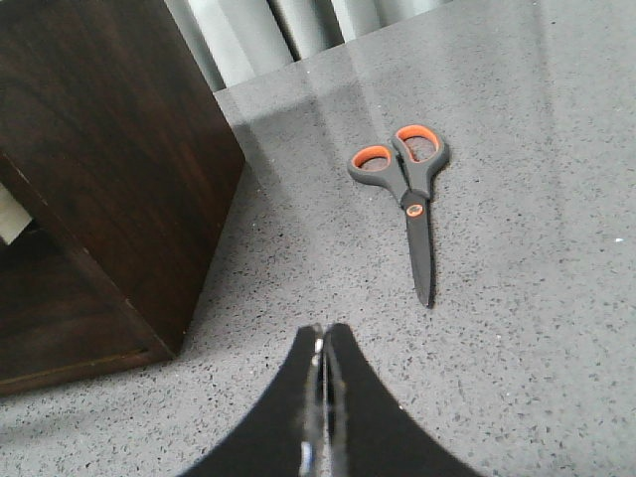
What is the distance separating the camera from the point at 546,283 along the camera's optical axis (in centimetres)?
25.7

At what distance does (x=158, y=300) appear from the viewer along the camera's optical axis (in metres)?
0.31

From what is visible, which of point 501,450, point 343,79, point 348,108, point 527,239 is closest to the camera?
point 501,450

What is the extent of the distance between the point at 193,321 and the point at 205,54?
515mm

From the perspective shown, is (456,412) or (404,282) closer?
(456,412)

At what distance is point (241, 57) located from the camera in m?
0.72

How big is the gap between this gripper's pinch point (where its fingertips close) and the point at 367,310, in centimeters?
17.4

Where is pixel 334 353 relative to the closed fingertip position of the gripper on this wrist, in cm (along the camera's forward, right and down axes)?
(-2.2, 0.2, -0.7)

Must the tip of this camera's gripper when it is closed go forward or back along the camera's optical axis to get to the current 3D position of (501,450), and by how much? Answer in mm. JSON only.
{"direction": "forward", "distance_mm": 84}

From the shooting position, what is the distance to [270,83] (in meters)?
0.68

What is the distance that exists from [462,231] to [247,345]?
0.15m

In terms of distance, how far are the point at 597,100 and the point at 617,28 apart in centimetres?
13.2

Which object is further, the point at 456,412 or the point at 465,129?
the point at 465,129

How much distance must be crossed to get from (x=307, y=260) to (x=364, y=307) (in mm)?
70

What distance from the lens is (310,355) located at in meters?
0.10

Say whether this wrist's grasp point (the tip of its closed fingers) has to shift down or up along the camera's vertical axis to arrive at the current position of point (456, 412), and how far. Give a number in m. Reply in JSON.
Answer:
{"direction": "down", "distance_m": 0.051}

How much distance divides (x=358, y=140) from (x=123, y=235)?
24.6cm

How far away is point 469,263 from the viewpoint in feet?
0.94

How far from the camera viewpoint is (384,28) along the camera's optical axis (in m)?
0.69

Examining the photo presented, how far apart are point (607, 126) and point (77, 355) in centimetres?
38.6

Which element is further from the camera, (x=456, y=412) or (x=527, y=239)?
(x=527, y=239)

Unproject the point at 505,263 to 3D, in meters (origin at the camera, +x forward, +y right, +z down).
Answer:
(0.278, 0.104, 0.020)

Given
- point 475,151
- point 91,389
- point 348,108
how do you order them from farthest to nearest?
point 348,108
point 475,151
point 91,389

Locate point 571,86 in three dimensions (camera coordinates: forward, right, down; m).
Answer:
(0.397, 0.202, -0.114)

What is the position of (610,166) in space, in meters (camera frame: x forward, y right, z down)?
(0.309, 0.182, -0.039)

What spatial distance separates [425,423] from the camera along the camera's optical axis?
0.22 meters

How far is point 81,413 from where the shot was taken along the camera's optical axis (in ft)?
1.00
